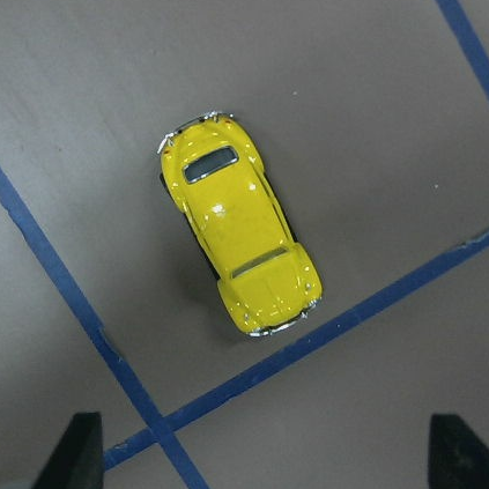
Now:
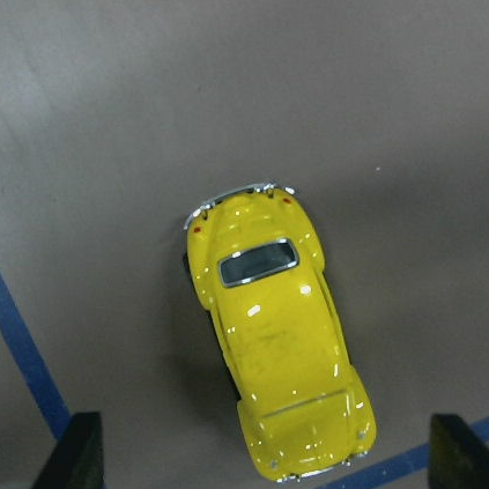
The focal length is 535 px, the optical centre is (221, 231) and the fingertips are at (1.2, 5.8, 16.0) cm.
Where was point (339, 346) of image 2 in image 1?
[277, 216]
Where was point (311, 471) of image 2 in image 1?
[279, 324]
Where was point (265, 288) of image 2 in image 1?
[216, 179]
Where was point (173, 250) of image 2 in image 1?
[153, 174]
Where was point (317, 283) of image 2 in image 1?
[254, 173]
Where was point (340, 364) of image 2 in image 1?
[281, 231]
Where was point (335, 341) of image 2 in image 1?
[272, 211]
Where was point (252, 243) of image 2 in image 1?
[205, 151]
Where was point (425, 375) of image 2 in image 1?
[358, 245]
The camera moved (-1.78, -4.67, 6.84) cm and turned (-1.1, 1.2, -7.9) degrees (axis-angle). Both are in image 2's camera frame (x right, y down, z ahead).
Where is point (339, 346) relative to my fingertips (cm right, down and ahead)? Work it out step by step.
Match in image 1: (277, 216)
Lens distortion: small
Without the rotation = (277, 216) rotated by (1.1, -1.2, 7.9) degrees = (268, 213)
Disparity in y = 213 - 346 = -133 px
Pixels from centre = 213 - 231 = -18 px
Depth = (focal length · move down - pixels from centre · move ahead) / disparity = (535 · (-4.67) - (-18) · 6.84) / (-133) = (-2498.45 - (-123.12)) / (-133) = -2375.33 / (-133) = 17.9 cm
Right of the camera = (x - centre x) · depth / focal length = (339 - 221) · 17.9 / 535 = 3.9 cm
Down from the camera = (y - centre y) · depth / focal length = (346 - 231) · 17.9 / 535 = 3.8 cm
Offset = (right, down, depth) - fingertips = (3.9, 3.8, 17.9) - (1.2, 5.8, 16.0) = (2.7, -2.0, 1.9) cm
If I closed now, would that point be between the fingertips? no
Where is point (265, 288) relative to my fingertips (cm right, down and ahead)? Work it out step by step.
Match in image 1: (216, 179)
Lens distortion: small
Without the rotation = (216, 179) rotated by (1.1, -1.2, 7.9) degrees = (213, 168)
Disparity in y = 168 - 288 = -120 px
Pixels from centre = 168 - 231 = -63 px
Depth = (focal length · move down - pixels from centre · move ahead) / disparity = (535 · (-4.67) - (-63) · 6.84) / (-120) = (-2498.45 - (-430.92)) / (-120) = -2067.53 / (-120) = 17.2 cm
Right of the camera = (x - centre x) · depth / focal length = (265 - 221) · 17.2 / 535 = 1.4 cm
Down from the camera = (y - centre y) · depth / focal length = (288 - 231) · 17.2 / 535 = 1.8 cm
Offset = (right, down, depth) - fingertips = (1.4, 1.8, 17.2) - (1.2, 5.8, 16.0) = (0.2, -4.0, 1.2) cm
If I closed now, would that point be between the fingertips? no
